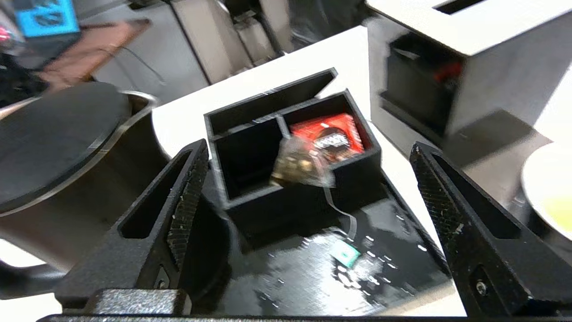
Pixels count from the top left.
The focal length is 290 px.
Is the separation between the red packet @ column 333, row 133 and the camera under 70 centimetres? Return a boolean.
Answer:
true
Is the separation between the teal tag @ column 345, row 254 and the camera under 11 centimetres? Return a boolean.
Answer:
false
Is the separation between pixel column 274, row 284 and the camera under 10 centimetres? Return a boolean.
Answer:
false
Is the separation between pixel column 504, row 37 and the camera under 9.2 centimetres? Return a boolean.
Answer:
false
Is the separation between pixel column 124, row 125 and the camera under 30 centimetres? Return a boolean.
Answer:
true
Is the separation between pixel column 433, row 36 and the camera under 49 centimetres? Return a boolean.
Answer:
true
